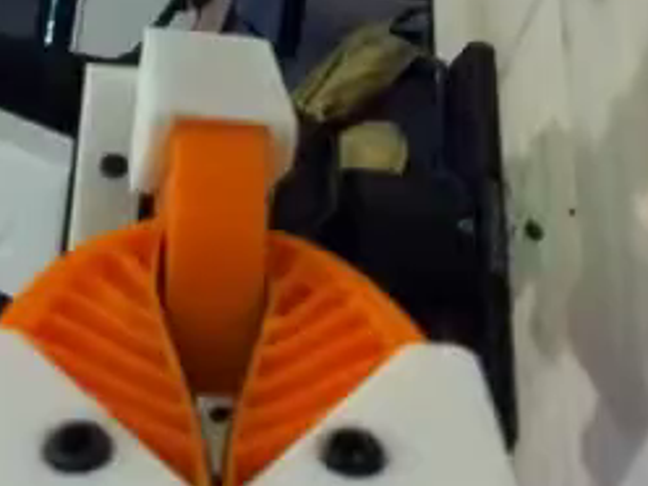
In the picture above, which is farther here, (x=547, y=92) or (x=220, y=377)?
(x=547, y=92)

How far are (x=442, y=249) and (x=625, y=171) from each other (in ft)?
0.323

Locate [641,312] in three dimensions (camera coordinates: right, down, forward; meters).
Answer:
(0.107, 0.023, 0.349)

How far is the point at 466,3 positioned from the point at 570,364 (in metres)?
0.222

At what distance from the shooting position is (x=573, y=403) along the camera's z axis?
0.384 meters

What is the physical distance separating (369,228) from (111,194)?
0.569 ft

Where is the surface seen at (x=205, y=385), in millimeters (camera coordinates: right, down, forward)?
(-22, 26, 174)

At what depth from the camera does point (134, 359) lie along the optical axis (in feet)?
0.521

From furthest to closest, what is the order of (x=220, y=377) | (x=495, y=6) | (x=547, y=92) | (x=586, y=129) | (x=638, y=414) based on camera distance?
(x=495, y=6) → (x=547, y=92) → (x=586, y=129) → (x=638, y=414) → (x=220, y=377)

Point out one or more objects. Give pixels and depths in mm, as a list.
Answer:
- wedge (215,252): 172 mm

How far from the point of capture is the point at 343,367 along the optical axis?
163 mm

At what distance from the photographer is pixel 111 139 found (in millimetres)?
273

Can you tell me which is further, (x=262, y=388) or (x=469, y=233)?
(x=469, y=233)

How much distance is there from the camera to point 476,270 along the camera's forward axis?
1.464 feet

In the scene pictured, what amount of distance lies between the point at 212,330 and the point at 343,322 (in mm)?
24

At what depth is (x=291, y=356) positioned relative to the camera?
6.40 inches

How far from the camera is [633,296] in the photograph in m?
0.355

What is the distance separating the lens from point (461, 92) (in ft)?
1.603
